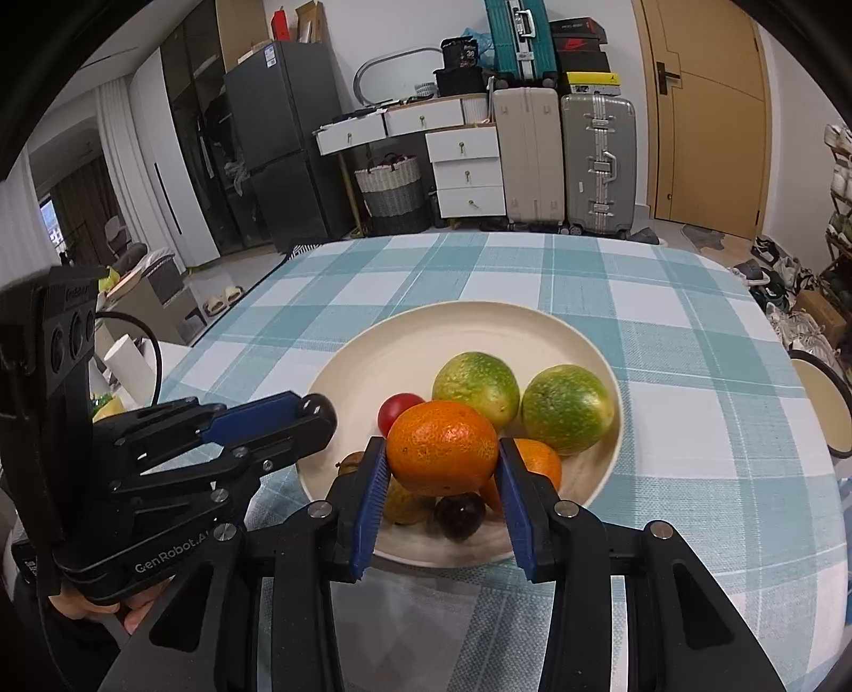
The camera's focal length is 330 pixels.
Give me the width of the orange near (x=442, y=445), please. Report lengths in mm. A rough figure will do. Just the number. 40
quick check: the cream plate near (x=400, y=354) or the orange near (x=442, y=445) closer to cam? orange
